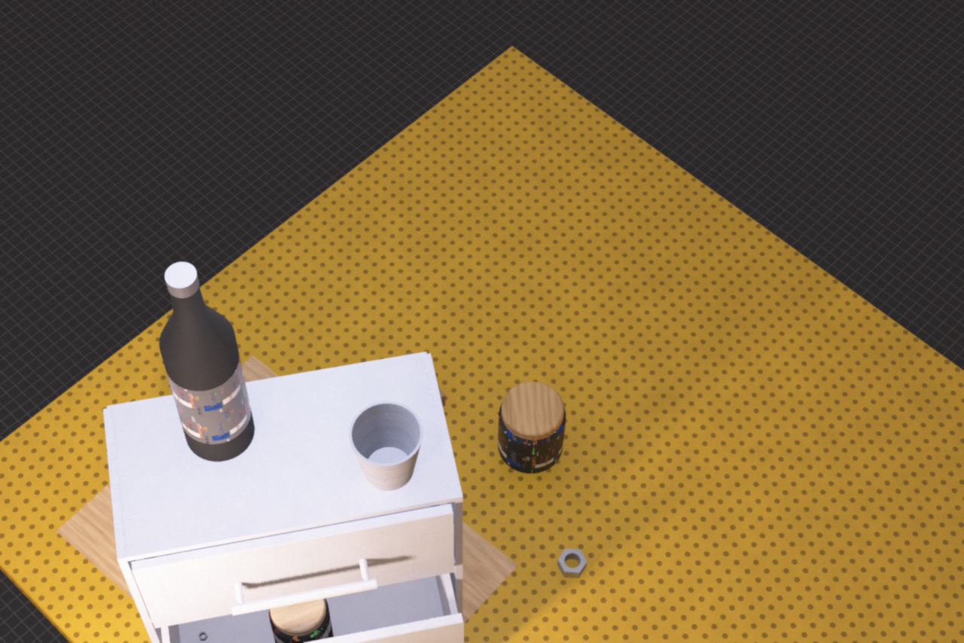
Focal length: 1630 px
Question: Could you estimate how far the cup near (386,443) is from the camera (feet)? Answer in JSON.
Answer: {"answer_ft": 5.8}

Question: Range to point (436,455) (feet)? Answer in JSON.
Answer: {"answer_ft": 5.8}

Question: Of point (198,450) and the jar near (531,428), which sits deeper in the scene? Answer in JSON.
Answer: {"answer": "jar near (531,428)"}

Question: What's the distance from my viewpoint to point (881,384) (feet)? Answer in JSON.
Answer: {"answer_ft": 7.3}

